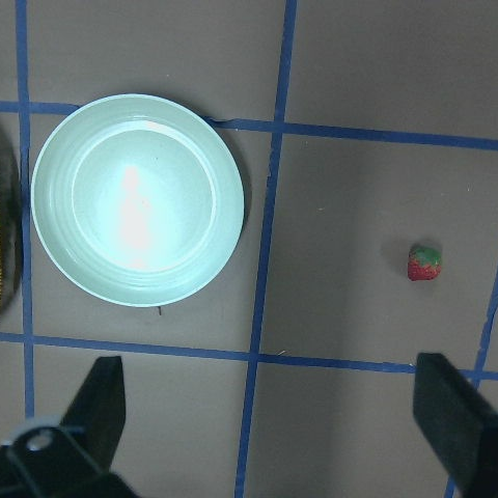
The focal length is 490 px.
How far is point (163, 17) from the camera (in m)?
0.429
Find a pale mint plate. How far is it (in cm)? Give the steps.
Pixel: (138, 192)
Edges: (31, 200), (243, 200)
Size in the image = 243 − 31 = 212 px
Real size ≈ 19.4 cm
Distance = focal length × real size / size in the image = 490 × 19.4 / 212 = 44.8 cm
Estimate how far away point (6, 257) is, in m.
0.486
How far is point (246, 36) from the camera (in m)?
0.432
